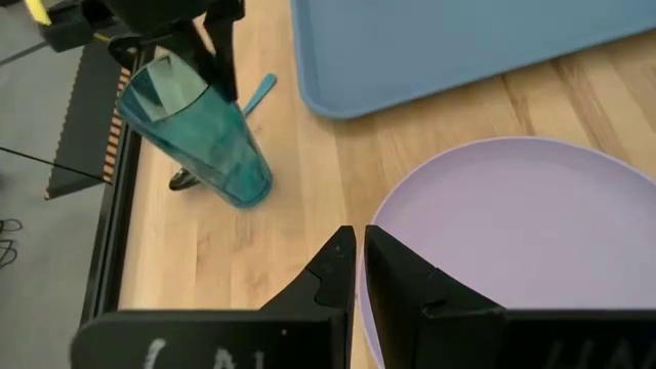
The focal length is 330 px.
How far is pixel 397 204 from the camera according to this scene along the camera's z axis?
1.018 ft

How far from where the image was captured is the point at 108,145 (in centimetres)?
186.1

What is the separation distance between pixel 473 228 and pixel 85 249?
1.897m

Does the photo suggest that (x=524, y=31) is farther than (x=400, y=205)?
Yes

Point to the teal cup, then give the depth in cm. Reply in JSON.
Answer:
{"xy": [200, 133], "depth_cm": 27.5}

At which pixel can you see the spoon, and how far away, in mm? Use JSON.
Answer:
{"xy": [260, 91], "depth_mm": 453}

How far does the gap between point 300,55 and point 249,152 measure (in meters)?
0.170

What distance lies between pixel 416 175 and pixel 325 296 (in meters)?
0.262

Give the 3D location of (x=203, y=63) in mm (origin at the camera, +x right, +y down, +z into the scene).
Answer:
(-97, -95, 253)

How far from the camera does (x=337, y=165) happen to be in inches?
14.73

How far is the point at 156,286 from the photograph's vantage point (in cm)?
39.6

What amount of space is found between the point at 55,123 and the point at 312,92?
249.5cm

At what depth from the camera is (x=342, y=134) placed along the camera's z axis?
1.268 feet

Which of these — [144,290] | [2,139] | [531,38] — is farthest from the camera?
[2,139]

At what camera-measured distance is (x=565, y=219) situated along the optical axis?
0.282m

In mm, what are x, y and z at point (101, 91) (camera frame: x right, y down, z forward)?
(-1446, -606, 2077)

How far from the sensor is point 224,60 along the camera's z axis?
10.02 inches

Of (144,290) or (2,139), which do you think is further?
(2,139)

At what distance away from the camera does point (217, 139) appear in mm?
289
